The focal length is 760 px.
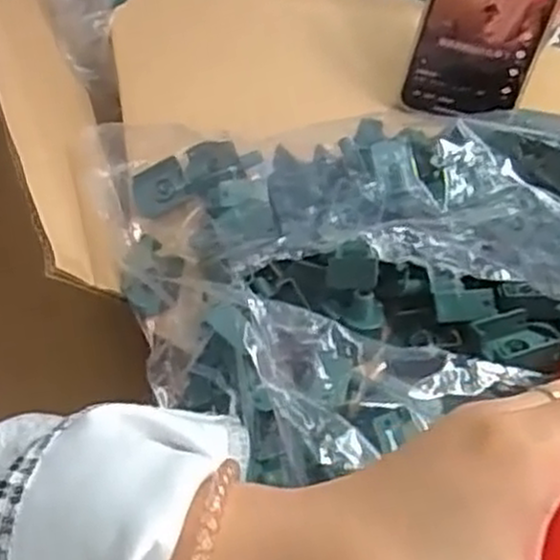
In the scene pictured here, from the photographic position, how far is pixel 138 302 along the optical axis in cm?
38.9

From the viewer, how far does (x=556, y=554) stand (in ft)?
0.736

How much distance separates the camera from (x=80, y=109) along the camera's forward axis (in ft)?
1.548

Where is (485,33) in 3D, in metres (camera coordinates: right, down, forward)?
(0.126, -0.159, 0.497)

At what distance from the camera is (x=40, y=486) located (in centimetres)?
25.4

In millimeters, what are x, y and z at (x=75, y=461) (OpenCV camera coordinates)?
(-71, 61, 258)

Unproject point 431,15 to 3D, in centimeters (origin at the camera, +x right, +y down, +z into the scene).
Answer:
(9.3, -17.1, 49.4)

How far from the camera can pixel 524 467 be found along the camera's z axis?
217 mm

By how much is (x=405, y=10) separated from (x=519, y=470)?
473mm

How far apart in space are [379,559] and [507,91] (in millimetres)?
376

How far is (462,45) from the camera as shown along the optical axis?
503mm

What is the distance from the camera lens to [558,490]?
218 mm

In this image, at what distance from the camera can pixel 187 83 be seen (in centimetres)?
63.9

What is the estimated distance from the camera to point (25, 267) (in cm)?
63.7
